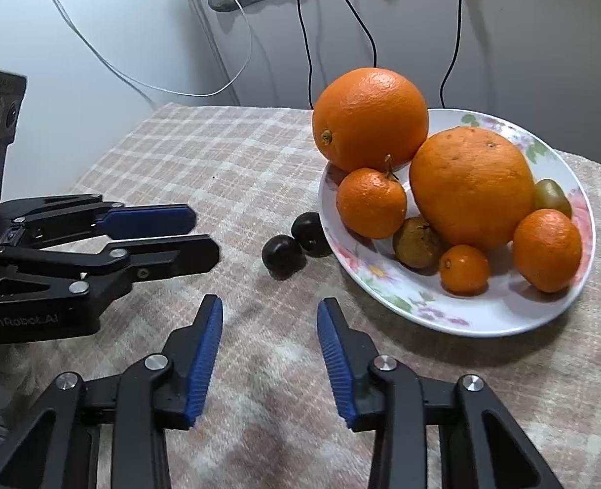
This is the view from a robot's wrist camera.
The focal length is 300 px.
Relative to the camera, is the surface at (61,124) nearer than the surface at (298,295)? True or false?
False
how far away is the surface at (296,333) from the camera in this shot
About 16.1 cm
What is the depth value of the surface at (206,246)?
About 13.6 cm
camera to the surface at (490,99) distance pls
About 34.4 cm
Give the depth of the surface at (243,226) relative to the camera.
About 22.1 cm
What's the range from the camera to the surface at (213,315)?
About 10.4 cm
